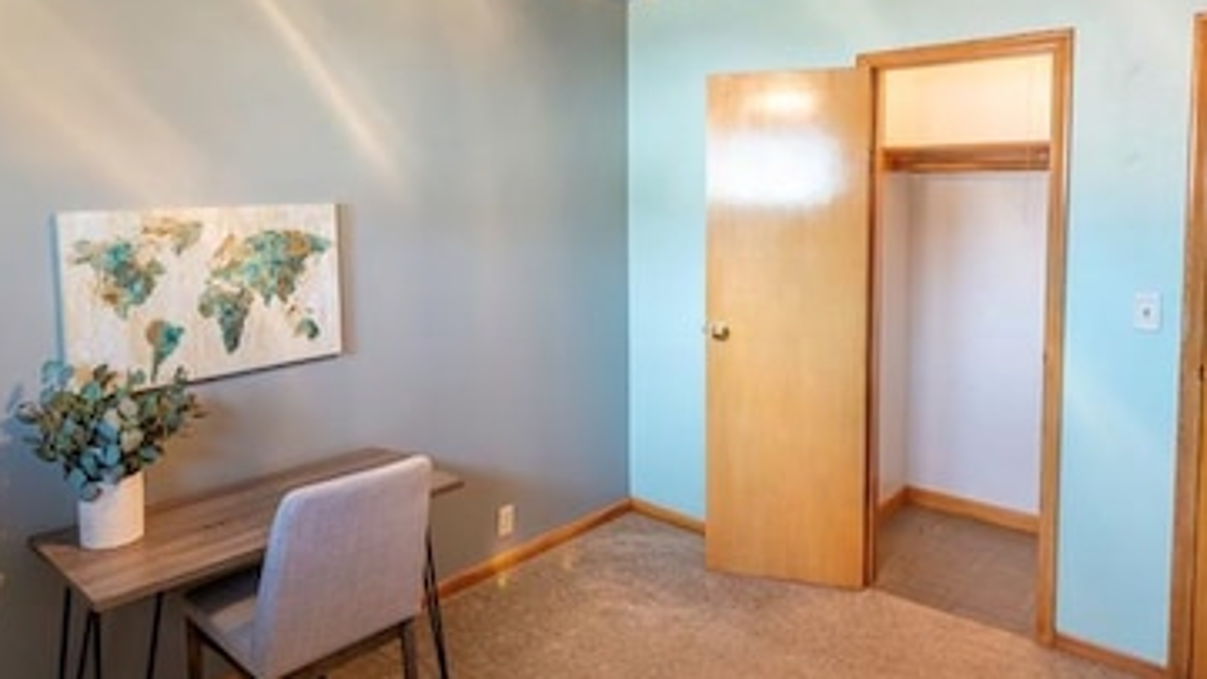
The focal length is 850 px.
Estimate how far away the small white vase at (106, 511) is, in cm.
205.7
